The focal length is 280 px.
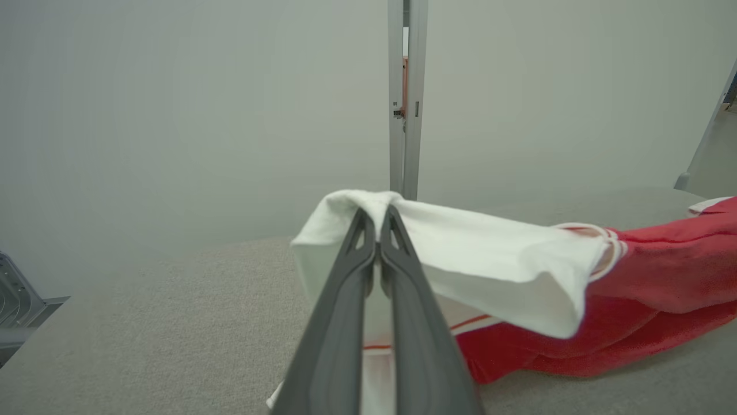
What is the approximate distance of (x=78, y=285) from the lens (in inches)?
27.54

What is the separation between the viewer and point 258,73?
1.842 feet

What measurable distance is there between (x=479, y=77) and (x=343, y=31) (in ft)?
1.06

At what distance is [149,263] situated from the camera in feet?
1.28

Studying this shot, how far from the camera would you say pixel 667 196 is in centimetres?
50.1

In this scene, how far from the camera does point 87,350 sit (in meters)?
0.26

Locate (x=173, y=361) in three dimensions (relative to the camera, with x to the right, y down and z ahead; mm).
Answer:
(-178, 149, 247)

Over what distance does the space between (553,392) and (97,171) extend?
2.805 ft

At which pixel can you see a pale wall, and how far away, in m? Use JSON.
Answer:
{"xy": [173, 116], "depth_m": 0.570}

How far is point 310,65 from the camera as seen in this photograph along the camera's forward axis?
571mm

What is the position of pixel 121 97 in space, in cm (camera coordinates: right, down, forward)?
(-49.1, -20.0, 53.7)

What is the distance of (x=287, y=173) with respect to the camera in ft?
2.18

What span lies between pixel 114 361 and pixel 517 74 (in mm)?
839

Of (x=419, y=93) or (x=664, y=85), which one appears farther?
(x=664, y=85)

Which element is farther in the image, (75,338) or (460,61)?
(460,61)

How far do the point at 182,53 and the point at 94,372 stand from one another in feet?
1.74

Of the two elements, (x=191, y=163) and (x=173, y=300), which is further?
(x=191, y=163)

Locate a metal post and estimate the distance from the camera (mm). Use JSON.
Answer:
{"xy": [412, 116], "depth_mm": 656}

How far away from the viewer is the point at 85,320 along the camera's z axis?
301 mm
